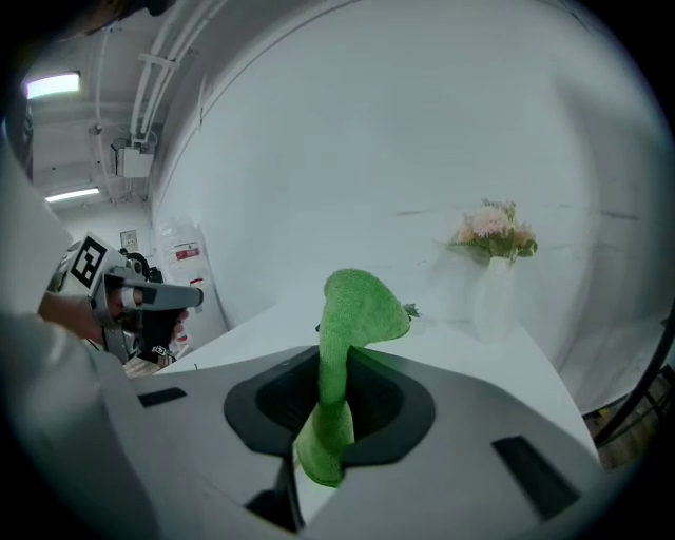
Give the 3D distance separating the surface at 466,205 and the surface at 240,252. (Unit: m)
0.944 m
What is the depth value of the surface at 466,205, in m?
0.314 m
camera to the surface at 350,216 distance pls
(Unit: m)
0.458 m
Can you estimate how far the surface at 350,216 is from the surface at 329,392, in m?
0.439 m
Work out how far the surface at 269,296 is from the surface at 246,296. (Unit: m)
0.228 m
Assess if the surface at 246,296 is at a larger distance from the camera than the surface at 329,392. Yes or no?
Yes
